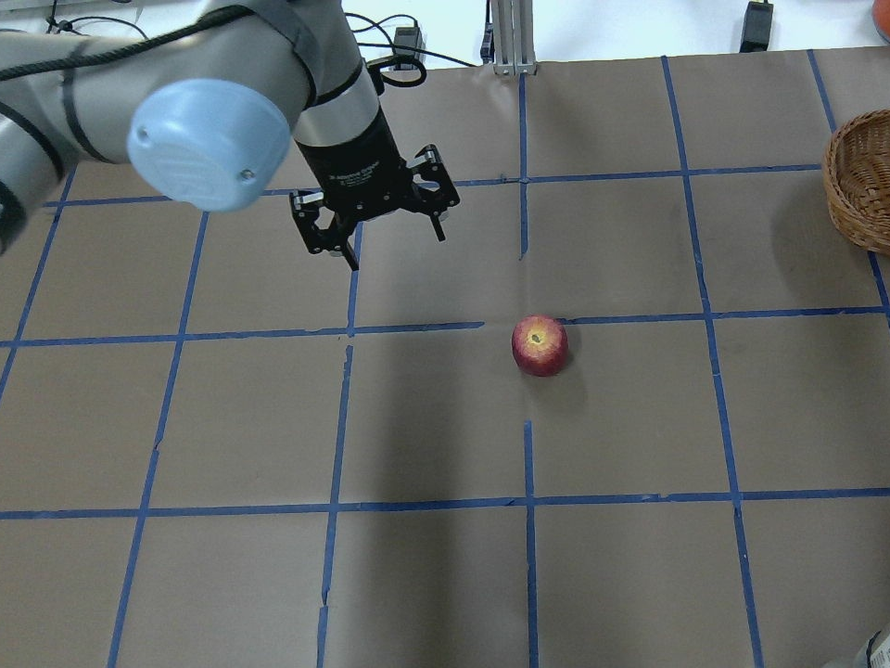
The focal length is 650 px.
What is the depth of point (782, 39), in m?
1.167
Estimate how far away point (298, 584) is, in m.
0.762
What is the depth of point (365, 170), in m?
0.528
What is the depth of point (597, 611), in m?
0.728
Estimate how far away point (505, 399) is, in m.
0.839
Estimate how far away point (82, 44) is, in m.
0.374
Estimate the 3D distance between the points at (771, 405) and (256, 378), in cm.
67.6
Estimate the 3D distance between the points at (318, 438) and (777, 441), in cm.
57.8
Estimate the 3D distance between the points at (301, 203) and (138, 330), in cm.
48.7
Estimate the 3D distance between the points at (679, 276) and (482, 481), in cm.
39.0
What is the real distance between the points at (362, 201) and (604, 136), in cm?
54.3
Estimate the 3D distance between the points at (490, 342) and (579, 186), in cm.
28.8
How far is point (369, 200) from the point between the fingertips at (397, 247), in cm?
8.5
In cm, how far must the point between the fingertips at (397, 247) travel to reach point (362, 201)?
9.3
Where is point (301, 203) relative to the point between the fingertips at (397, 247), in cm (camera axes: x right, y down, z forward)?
-6.9, -2.7, -9.1
